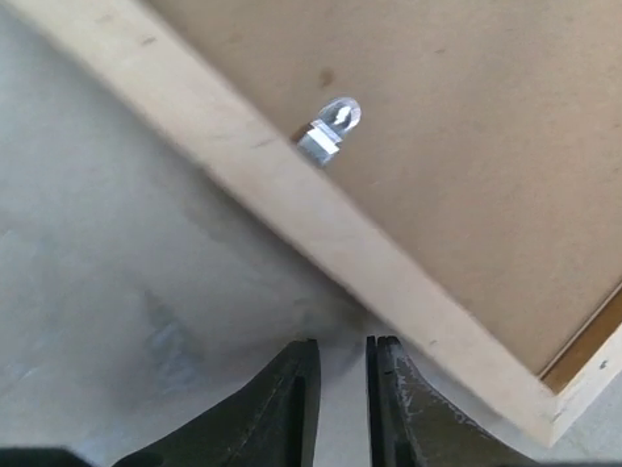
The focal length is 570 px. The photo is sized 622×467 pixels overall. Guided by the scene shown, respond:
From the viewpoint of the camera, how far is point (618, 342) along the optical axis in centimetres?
16.2

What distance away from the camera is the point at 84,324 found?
0.440 ft

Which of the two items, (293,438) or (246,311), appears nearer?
(293,438)

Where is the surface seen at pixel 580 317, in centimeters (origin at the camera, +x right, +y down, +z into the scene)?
(8.3, 2.6, 16.5)

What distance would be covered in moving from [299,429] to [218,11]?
85mm

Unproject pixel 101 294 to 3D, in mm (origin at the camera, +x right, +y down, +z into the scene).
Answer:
(-47, 14, 133)

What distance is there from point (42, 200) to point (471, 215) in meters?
0.10

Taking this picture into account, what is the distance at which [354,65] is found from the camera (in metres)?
0.13

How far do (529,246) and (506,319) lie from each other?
2.2 centimetres

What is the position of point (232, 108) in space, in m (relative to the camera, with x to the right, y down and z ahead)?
(-0.015, -0.024, 0.114)

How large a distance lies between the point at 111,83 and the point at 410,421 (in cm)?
7.9

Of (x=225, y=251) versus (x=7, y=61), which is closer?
(x=7, y=61)

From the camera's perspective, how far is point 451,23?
131 millimetres

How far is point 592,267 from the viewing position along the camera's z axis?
0.16 metres

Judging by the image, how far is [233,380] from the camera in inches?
5.86

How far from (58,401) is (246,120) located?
0.08 meters

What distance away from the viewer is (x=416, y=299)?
0.449 ft

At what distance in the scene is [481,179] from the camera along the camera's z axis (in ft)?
0.47

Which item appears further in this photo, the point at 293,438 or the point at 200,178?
the point at 200,178

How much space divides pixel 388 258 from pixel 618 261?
0.268 feet

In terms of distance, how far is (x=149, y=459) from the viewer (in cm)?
7.4
